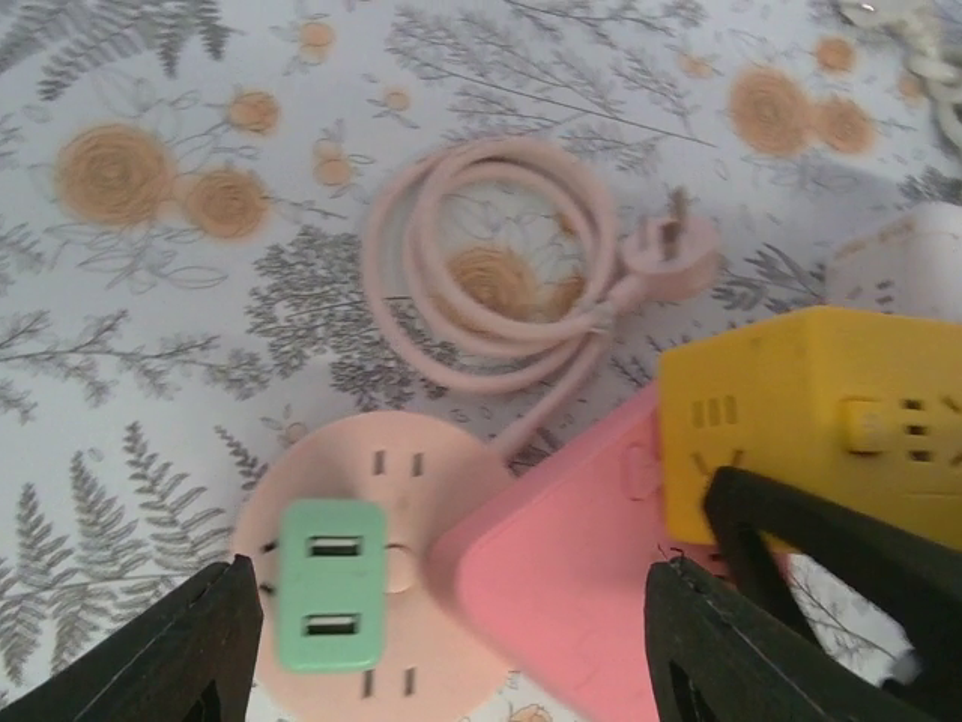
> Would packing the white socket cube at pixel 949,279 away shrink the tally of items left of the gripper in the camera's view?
no
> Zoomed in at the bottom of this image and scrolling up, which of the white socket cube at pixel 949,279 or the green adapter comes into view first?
the green adapter
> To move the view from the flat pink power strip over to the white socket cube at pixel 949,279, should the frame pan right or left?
right
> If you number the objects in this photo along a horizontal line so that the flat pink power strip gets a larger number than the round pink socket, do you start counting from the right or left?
left
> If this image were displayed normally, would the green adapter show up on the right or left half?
left
